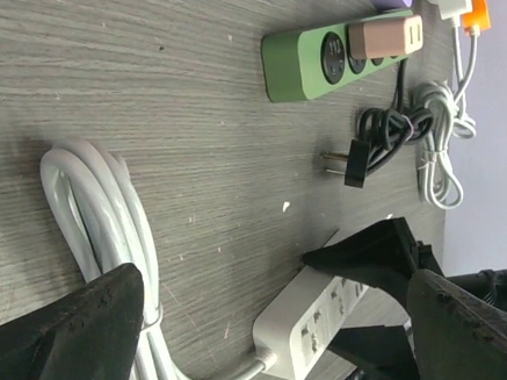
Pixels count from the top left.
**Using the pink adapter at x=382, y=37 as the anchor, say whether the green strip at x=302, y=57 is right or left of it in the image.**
left

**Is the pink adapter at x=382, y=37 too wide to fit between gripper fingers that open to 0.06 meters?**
No.

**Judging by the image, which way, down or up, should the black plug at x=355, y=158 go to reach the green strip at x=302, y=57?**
up

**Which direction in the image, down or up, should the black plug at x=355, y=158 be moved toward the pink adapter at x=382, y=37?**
up

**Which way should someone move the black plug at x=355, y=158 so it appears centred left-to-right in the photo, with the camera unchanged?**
left

